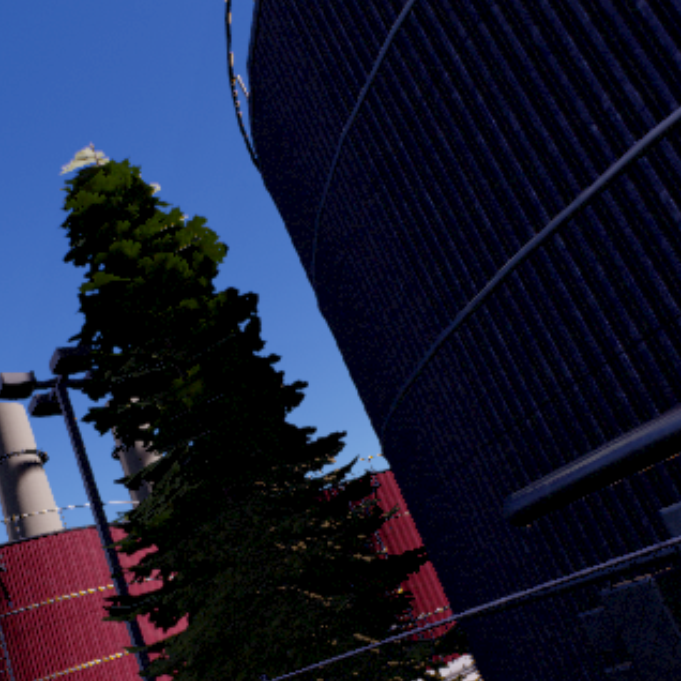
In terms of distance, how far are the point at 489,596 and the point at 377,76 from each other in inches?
257

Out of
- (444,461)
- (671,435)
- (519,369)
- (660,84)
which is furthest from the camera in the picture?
(444,461)

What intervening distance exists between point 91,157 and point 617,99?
12178 millimetres

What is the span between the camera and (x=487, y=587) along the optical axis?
8686 mm

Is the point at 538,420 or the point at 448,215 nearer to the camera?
the point at 538,420

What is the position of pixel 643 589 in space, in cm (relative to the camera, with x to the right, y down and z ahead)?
(263, 223, 607)

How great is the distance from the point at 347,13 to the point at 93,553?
26.9m

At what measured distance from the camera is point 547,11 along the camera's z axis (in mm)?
7103

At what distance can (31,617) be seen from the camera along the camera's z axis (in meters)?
26.3

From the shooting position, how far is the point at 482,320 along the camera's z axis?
788 cm

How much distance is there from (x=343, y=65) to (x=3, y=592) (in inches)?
1040

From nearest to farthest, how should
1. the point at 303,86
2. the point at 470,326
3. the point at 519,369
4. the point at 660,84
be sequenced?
the point at 660,84 → the point at 519,369 → the point at 470,326 → the point at 303,86

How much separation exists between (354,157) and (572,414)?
178 inches

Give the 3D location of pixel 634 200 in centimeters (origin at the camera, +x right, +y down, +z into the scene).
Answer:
(241, -107, 646)

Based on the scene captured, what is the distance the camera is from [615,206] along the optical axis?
6.59 m

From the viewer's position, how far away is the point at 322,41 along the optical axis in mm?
9858

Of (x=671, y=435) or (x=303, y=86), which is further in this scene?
(x=303, y=86)

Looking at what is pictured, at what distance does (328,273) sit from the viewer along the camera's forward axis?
1143cm

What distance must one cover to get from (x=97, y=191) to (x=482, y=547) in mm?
10453

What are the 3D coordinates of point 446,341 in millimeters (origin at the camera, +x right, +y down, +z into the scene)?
(1195, 99, 8429)

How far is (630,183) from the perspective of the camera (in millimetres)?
6496

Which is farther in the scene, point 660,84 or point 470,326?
point 470,326

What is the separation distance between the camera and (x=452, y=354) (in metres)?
8.35
